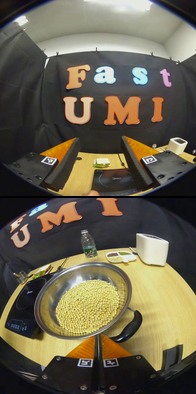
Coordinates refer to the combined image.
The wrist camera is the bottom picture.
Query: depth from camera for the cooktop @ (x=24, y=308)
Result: 23.2cm.
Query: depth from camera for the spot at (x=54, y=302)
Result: 24.4cm.
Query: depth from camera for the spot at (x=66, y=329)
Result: 18.2cm.
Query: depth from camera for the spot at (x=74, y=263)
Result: 51.2cm.
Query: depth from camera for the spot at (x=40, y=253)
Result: 57.8cm.
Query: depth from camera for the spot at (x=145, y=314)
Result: 19.3cm.
